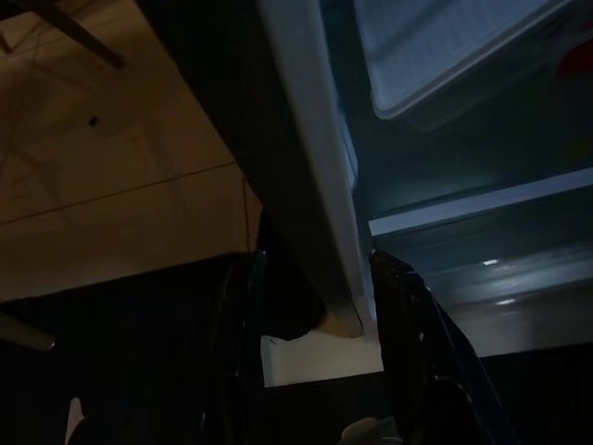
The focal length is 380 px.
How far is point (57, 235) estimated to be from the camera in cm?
78.1

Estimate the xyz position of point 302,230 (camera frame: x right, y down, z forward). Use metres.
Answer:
(0.001, 0.004, 0.175)

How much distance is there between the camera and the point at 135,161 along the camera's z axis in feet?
2.650

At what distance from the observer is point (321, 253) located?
0.669 ft

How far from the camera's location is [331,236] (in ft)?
0.599

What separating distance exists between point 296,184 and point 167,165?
71.7cm

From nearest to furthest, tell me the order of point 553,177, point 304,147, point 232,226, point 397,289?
point 397,289 → point 304,147 → point 553,177 → point 232,226

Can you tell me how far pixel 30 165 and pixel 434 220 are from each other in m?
0.946

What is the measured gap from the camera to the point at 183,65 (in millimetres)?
86

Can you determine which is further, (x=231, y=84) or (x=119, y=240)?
(x=119, y=240)

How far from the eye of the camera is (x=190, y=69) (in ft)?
0.288

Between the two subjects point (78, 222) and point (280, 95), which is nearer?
point (280, 95)

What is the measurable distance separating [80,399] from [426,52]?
674 mm

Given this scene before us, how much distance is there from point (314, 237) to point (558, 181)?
18.4 centimetres

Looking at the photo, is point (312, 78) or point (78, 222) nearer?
point (312, 78)

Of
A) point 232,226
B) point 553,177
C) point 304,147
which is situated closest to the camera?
point 304,147

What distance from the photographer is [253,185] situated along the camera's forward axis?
5.39 inches

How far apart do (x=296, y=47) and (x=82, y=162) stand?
89.6cm

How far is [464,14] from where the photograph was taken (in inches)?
9.07

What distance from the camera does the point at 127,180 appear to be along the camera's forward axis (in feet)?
2.609

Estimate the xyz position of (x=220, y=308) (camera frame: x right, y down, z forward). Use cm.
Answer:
(-1.6, 1.8, 7.9)

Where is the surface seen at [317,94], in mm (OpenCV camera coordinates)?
(5, -35, 104)

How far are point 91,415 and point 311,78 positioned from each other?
2.173 ft
